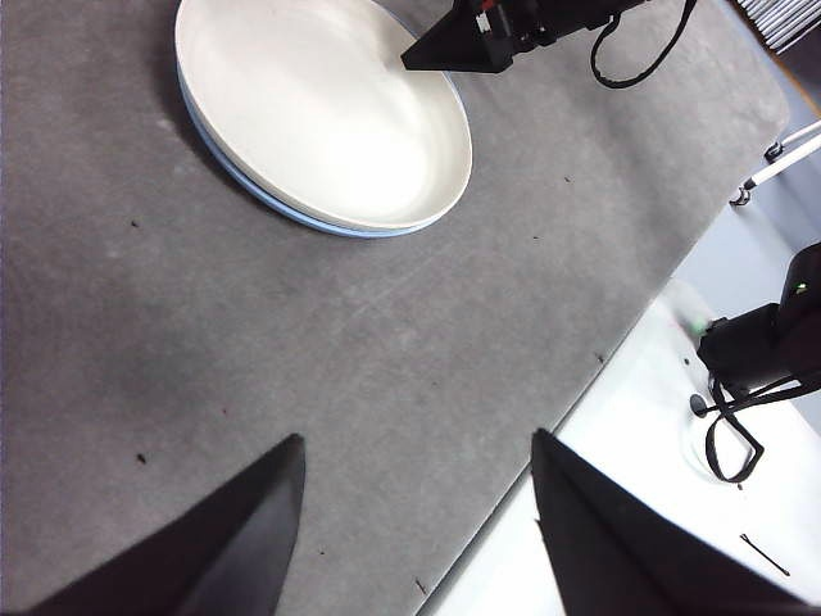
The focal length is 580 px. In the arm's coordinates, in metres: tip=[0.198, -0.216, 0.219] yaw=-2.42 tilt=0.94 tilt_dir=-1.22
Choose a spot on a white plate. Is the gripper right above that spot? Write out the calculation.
White plate: at (322, 108)
Going straight down, the gripper lands at: (243, 548)
Error right in the image ≈ 0.011 m
Error up in the image ≈ 0.275 m
Image right, in the arm's axes = (cos(yaw), sin(yaw)) = (cos(-2.42), sin(-2.42)) = (-0.751, -0.661)
Image up, in the arm's axes = (-sin(yaw), cos(yaw)) = (0.661, -0.751)
Move = error right × image right + error up × image up = 0.011 × (-0.751, -0.661) + 0.275 × (0.661, -0.751) = (0.174, -0.214) m
Target = tip + move = (0.198, -0.216) + (0.174, -0.214) = (0.372, -0.430) m
Distance to move = √(0.174² + (-0.214)²) = 0.276 m
Lined up (within 0.02 m)? 0.276 ≥ 0.02, so no
